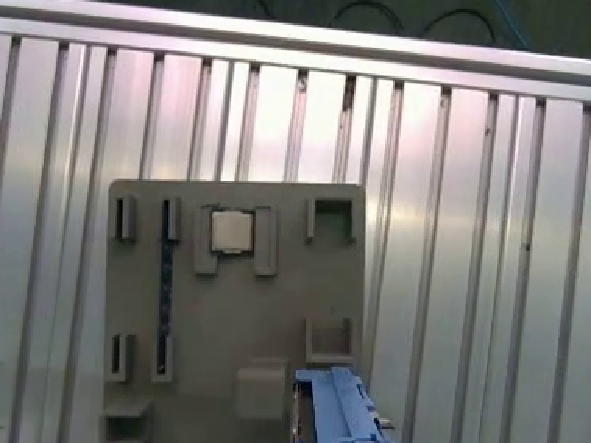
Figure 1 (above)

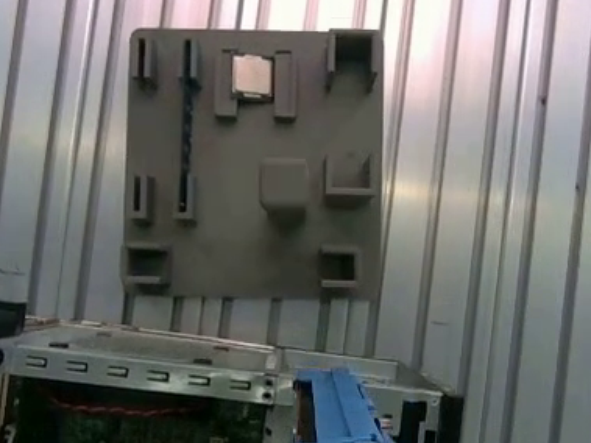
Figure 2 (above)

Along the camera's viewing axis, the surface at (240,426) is 47.3 cm out.
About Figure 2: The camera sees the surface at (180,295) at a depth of 50.3 cm.
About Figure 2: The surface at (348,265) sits 46.9 cm from the camera.
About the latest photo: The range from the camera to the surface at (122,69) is 52.7 cm.
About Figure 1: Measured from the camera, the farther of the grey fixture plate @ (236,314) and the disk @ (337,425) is the grey fixture plate.
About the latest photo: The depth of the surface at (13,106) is 52.4 cm.
